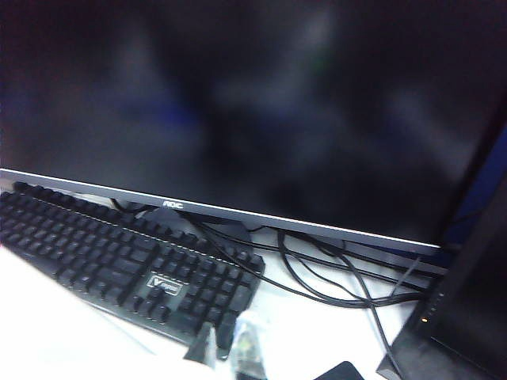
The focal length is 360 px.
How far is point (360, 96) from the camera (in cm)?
32.2
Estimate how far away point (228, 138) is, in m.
0.370
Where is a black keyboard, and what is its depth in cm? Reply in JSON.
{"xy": [155, 276], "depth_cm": 47.2}
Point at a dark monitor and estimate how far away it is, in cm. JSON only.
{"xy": [338, 119], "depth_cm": 33.8}
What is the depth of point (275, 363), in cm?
43.6
